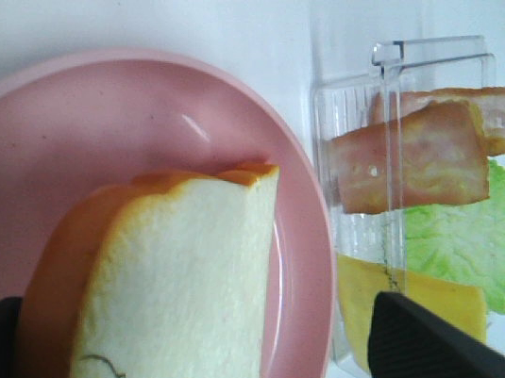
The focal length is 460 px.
Should the end effector go left or right so it's aligned with the cheese at <460, 304>?
A: left
B: right
=> B: right
Required end-effector translation to the bacon strip at <445, 162>?
A: 110 millimeters to the right, then 16 millimeters up, then 99 millimeters forward
B: 110 millimeters to the left, then 16 millimeters up, then 99 millimeters forward
=> A: 110 millimeters to the right, then 16 millimeters up, then 99 millimeters forward
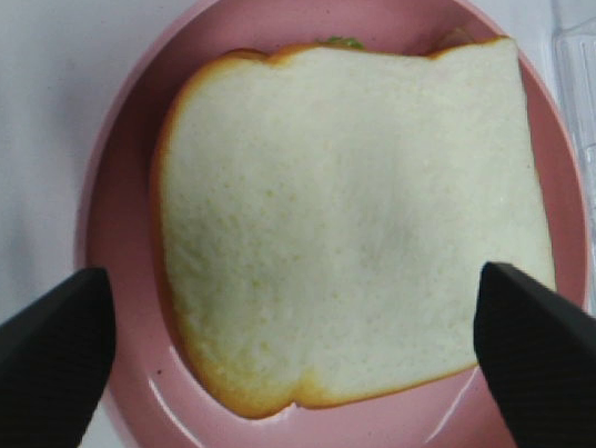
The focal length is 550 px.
Should the end effector go left or right so it's aligned with the bread?
A: left
B: right
=> B: right
Required end-effector translation to the pink plate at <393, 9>?
A: 41 millimeters to the left, then 51 millimeters down, then 123 millimeters forward
B: 41 millimeters to the left, then 51 millimeters up, then 123 millimeters forward
C: 41 millimeters to the right, then 51 millimeters up, then 123 millimeters forward
D: 41 millimeters to the right, then 51 millimeters down, then 123 millimeters forward
=> C: 41 millimeters to the right, then 51 millimeters up, then 123 millimeters forward
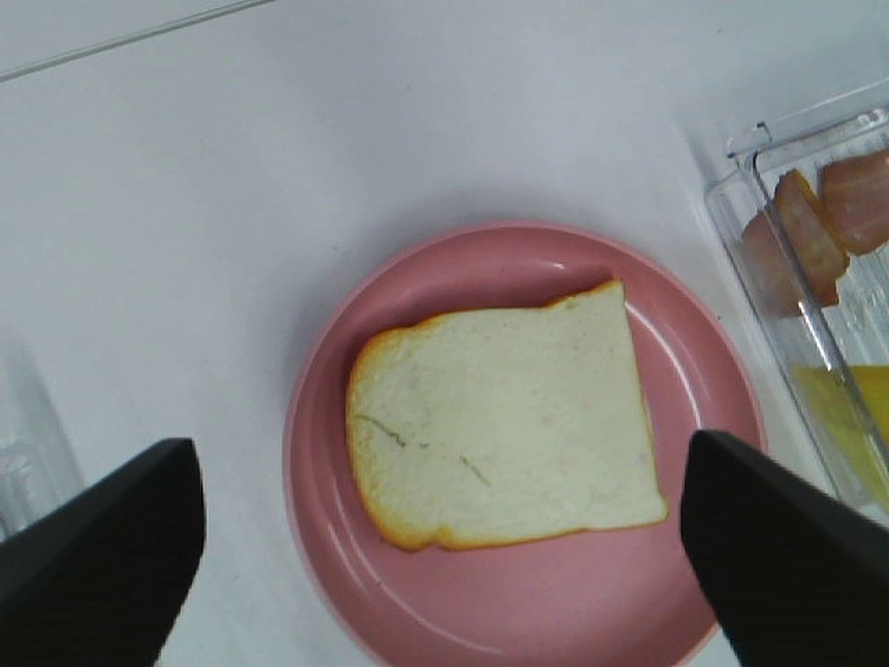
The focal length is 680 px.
Should the end effector go left or right so it's aligned with the pink plate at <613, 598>?
A: left
B: right
=> B: right
